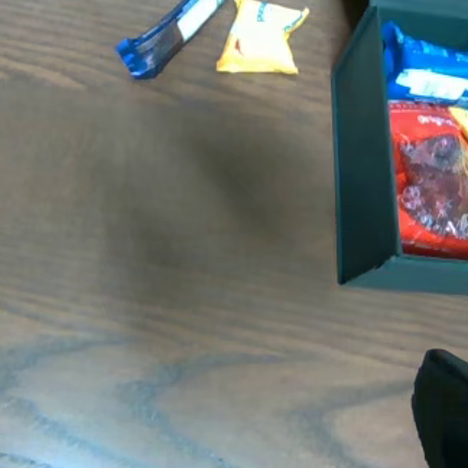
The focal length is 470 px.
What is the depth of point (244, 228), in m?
0.34
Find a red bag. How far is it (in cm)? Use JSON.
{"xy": [444, 205], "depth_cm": 31.2}
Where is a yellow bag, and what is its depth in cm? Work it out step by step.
Position in the image: (257, 51)
Opposite edges: (256, 72), (269, 3)
Apparent size = √((269 − 256)² + (72 − 3)²) = 70 px
Physical size ≈ 5.6 cm
Depth = focal length × physical size / apparent size = 470 × 5.6 / 70 = 37.6 cm
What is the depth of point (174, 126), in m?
0.36
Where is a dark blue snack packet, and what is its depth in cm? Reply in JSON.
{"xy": [145, 51], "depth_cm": 35.4}
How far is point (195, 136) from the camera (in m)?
0.36
